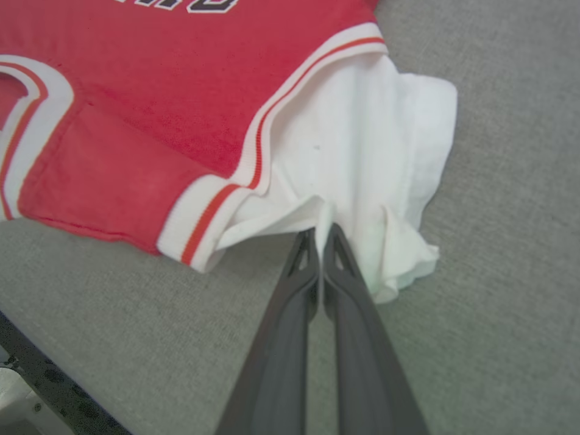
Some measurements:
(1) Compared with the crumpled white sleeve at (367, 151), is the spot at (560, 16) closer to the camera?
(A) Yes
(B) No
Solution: B
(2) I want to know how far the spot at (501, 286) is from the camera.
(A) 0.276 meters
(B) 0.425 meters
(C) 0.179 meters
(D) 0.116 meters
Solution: D
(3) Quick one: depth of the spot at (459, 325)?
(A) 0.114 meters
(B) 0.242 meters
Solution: A
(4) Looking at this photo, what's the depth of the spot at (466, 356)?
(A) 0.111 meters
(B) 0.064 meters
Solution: A
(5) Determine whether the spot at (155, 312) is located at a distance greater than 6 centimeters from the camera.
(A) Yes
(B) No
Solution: A
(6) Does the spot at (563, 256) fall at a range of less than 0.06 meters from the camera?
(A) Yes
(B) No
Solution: B
